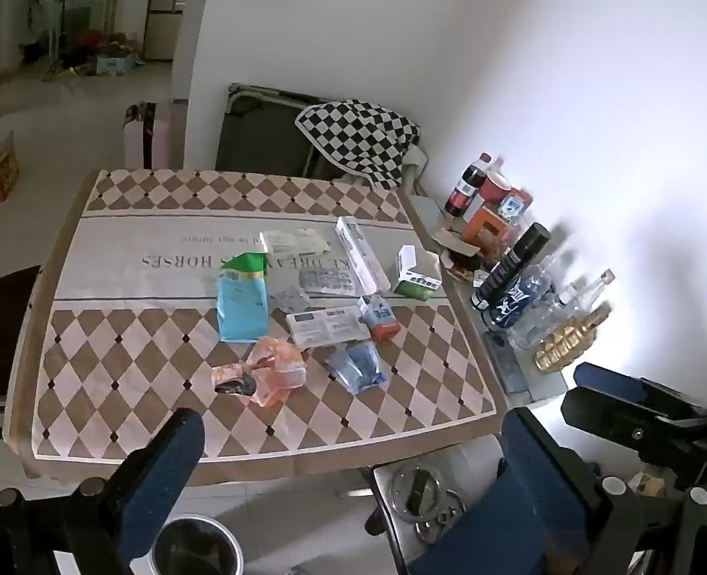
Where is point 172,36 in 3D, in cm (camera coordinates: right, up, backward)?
(-192.6, 272.4, -278.7)

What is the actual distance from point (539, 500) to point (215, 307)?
23.64 inches

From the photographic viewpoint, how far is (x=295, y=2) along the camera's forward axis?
103.4cm

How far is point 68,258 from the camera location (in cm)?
54.4

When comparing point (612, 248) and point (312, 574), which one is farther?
point (312, 574)

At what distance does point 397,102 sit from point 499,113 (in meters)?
0.584

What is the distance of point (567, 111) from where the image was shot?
750 mm

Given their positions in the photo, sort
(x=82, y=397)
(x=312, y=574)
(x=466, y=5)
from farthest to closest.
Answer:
(x=466, y=5) > (x=312, y=574) > (x=82, y=397)

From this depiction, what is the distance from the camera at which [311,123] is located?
1314 mm

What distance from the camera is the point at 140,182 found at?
0.737 metres

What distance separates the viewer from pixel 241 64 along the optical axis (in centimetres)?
120.2

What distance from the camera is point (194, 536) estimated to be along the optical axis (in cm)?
74.5

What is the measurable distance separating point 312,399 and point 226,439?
0.154 m

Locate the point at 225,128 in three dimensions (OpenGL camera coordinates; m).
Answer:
(-0.539, 0.674, -1.342)

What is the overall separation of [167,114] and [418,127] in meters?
1.186

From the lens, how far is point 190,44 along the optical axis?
6.348 feet

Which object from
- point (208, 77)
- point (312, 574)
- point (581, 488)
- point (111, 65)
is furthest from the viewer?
point (111, 65)

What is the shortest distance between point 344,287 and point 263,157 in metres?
0.966

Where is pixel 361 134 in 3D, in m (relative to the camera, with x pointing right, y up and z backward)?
(0.033, 0.616, -1.355)

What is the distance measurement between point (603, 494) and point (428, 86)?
5.277 feet

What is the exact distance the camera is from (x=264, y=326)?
23.32 inches

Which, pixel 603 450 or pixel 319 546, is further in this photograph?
pixel 319 546

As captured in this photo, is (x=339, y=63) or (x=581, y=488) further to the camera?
(x=339, y=63)
